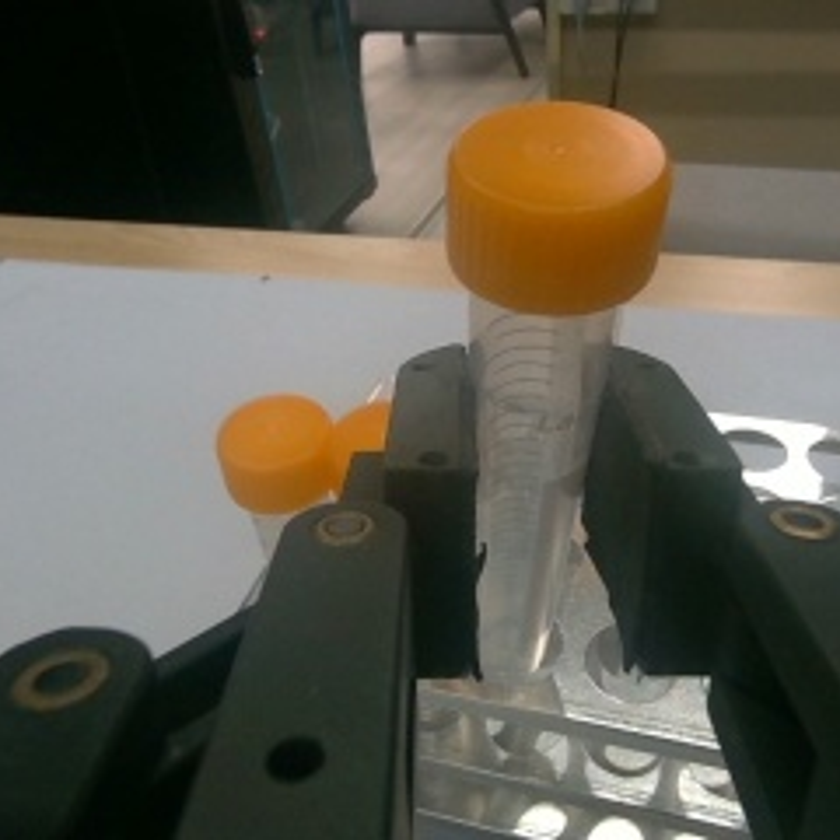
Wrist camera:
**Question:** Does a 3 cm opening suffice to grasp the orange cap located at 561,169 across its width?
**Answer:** yes

